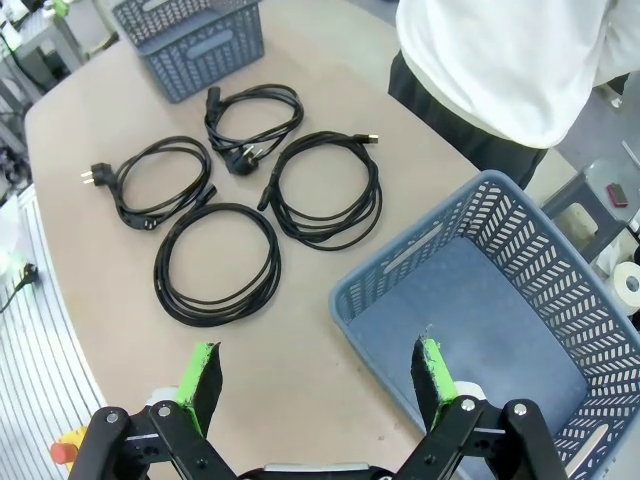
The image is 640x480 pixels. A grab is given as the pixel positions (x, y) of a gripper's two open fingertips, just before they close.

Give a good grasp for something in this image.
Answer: [[161, 319], [189, 291]]

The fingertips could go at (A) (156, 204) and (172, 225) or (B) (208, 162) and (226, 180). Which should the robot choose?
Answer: A

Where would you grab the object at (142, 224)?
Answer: [[111, 219], [135, 194]]

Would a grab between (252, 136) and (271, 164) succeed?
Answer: Yes

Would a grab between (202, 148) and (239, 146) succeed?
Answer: No

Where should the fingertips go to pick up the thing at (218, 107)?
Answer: [[203, 140], [225, 132]]

